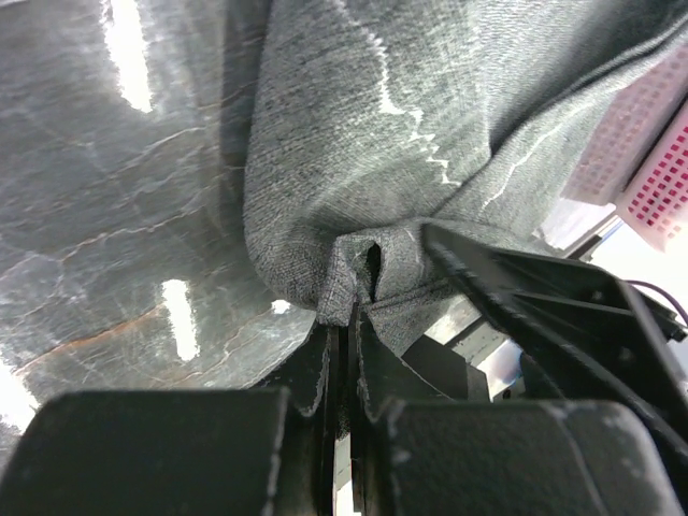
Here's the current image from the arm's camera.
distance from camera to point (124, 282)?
10.3 centimetres
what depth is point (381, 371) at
8.6 centimetres
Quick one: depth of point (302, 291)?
13.4 centimetres
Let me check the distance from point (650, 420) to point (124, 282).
14.1 centimetres
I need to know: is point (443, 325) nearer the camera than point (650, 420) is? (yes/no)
no
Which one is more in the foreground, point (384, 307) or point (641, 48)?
point (384, 307)
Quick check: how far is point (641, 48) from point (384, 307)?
17.5 centimetres
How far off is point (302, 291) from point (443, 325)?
20.9 centimetres
